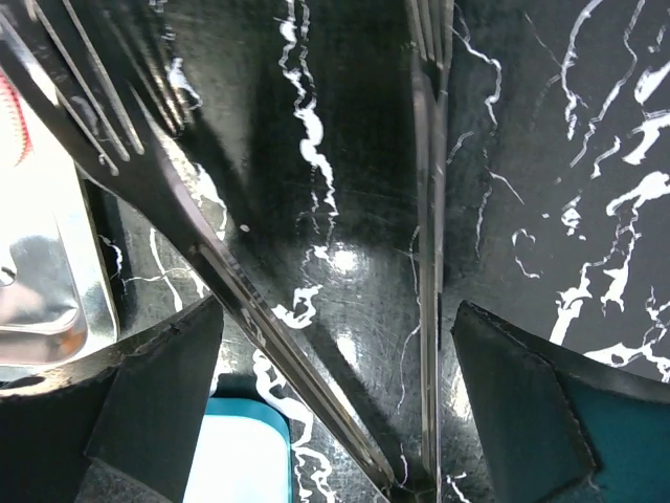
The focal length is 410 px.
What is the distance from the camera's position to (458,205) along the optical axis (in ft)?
0.46

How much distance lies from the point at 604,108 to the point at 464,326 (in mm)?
80

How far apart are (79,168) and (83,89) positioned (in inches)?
0.93

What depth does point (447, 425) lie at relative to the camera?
198mm

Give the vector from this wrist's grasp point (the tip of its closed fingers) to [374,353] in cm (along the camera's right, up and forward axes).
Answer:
(1.7, -2.2, 2.5)

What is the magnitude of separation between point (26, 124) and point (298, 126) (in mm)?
83

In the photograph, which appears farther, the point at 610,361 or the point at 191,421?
the point at 610,361

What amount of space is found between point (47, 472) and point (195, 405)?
0.06m

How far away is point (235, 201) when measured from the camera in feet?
0.46

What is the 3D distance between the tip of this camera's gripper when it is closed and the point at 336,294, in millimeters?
11

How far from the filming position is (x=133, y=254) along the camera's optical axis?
5.92 inches

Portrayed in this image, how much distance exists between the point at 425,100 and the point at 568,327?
0.364 feet

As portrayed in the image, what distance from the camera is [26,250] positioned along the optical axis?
5.87 inches

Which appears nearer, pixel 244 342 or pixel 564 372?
pixel 564 372

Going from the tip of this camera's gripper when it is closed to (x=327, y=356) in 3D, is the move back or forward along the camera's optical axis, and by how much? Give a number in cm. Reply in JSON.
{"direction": "forward", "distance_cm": 2.6}

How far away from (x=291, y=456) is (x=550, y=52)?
0.20 meters

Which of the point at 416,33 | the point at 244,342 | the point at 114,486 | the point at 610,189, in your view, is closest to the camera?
the point at 114,486

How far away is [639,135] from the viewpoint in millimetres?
128

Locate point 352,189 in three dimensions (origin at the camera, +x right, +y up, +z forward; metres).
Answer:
(0.004, 0.022, 0.137)

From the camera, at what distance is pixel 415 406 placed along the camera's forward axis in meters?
0.19

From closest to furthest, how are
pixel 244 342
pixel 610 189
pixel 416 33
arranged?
pixel 416 33, pixel 610 189, pixel 244 342

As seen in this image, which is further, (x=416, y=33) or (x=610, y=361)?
(x=610, y=361)

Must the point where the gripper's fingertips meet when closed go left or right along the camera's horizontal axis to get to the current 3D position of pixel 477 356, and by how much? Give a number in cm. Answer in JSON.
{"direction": "right", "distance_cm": 4.3}

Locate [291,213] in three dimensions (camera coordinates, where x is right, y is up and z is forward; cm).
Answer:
(-1.6, 1.5, 14.2)

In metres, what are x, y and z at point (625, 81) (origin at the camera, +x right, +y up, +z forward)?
(0.085, 0.052, 0.120)

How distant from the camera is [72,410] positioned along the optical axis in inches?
2.64

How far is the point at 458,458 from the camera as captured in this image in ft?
0.69
